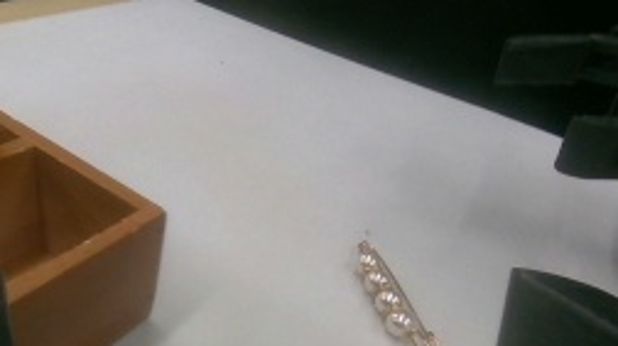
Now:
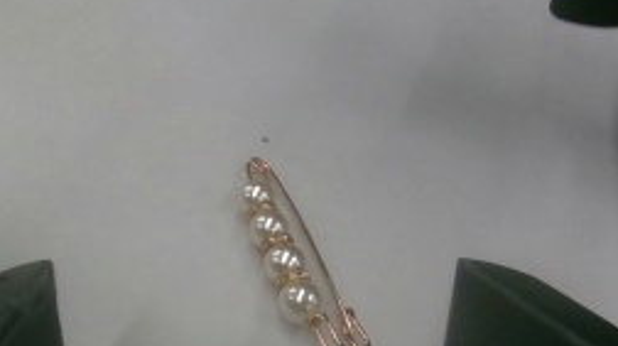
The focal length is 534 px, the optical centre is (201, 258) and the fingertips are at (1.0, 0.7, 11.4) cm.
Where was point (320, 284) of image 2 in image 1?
[412, 315]
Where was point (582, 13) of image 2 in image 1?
[573, 168]
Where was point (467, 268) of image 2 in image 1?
[522, 278]
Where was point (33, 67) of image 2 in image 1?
[212, 173]
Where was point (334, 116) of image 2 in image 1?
[413, 222]
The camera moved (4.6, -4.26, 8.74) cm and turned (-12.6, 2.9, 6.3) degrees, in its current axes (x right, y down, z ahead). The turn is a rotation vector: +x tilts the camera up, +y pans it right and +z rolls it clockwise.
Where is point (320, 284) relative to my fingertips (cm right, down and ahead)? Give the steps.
Match in image 1: (412, 315)
Lens distortion: small
Without the rotation = (412, 315) rotated by (12.6, -2.9, -6.3) degrees = (381, 176)
Disparity in y = 176 - 284 = -108 px
Pixels from centre = 176 - 258 = -82 px
Depth = (focal length × move down - pixels from centre × move ahead) / disparity = (534 × (-4.26) - (-82) × 8.74) / (-108) = (-2274.84 - (-716.68)) / (-108) = -1558.16 / (-108) = 14.4 cm
Right of the camera = (x - centre x) × depth / focal length = (320 - 201) × 14.4 / 534 = 3.2 cm
Down from the camera = (y - centre y) × depth / focal length = (284 - 258) × 14.4 / 534 = 0.7 cm
Offset = (right, down, depth) - fingertips = (3.2, 0.7, 14.4) - (1.0, 0.7, 11.4) = (2.2, 0.0, 3.0) cm
Between the fingers? no
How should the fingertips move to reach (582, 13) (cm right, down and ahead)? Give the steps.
Match in image 1: (573, 168)
Lens distortion: small
Without the rotation = (573, 168) rotated by (12.6, -2.9, -6.3) degrees = (540, 4)
Disparity in x = 540 - 582 = -42 px
Pixels from centre = 540 - 201 = 339 px
Depth = (focal length × move right - pixels from centre × move ahead) / disparity = (534 × 4.6 - 339 × 8.74) / (-42) = (2456.4 - 2962.86) / (-42) = -506.46 / (-42) = 12.1 cm
Right of the camera = (x - centre x) × depth / focal length = (582 - 201) × 12.1 / 534 = 8.6 cm
Down from the camera = (y - centre y) × depth / focal length = (13 - 258) × 12.1 / 534 = -5.6 cm
Offset = (right, down, depth) - fingertips = (8.6, -5.6, 12.1) - (1.0, 0.7, 11.4) = (7.6, -6.3, 0.7) cm
Between the fingers? no
